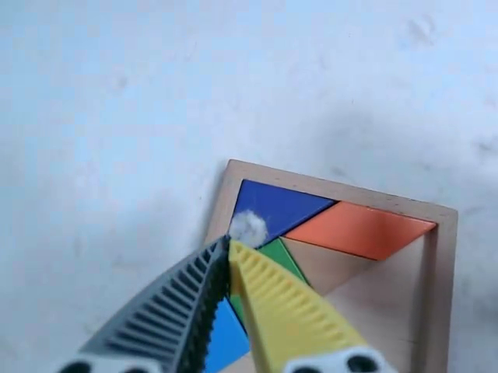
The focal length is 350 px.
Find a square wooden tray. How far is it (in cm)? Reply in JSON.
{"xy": [397, 303], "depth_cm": 16.9}
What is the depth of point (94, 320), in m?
0.167
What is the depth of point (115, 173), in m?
0.191
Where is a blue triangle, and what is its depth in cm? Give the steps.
Position in the image: (284, 207)
Edge pixels: (277, 237), (288, 190)
Apparent size = sqrt((288 - 277)**2 + (237 - 190)**2) = 48 px
True size ~ 2.5 cm
Distance from the camera = focal length * true size / apparent size = 350 * 2.5 / 48 = 18.2 cm
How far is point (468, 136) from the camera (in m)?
0.201
